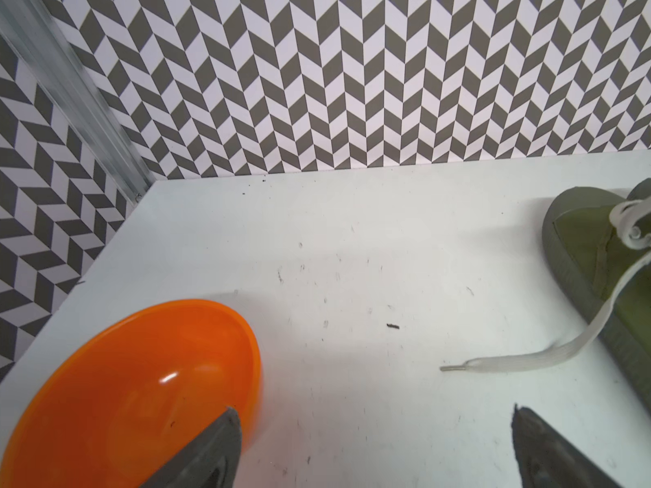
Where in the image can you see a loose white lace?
(540, 355)

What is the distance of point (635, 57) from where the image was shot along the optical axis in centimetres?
31.4

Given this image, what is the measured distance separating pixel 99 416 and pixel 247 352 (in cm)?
9.1

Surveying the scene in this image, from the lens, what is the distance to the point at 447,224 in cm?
29.4

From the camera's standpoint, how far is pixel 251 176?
0.423 meters

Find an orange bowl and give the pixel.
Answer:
(138, 392)

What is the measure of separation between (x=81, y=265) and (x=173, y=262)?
16.9 cm

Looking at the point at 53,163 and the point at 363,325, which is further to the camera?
the point at 53,163

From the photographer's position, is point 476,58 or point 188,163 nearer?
point 476,58

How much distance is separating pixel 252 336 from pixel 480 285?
195mm

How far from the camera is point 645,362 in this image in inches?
5.85

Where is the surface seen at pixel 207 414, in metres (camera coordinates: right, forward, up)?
(-0.076, 0.186, -0.105)

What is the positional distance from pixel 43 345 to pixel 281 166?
301 mm

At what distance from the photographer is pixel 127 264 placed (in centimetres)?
30.9

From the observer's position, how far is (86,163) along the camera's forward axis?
400 millimetres

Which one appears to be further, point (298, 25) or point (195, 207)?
point (195, 207)

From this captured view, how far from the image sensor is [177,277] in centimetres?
28.3

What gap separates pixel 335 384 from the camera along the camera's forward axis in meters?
0.191

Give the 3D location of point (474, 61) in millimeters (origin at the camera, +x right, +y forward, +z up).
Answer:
(185, 327, 211)
